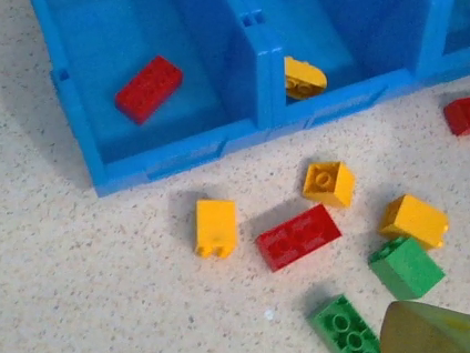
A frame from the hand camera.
> left or right of the jaws: the loose yellow brick at (215, 228)
right
> left or right of the jaws: the loose red brick at (297, 236)
right
> How far should the end effector advance along its axis to be level with the loose yellow brick at (215, 228) (metres)? Digits only.
0.220
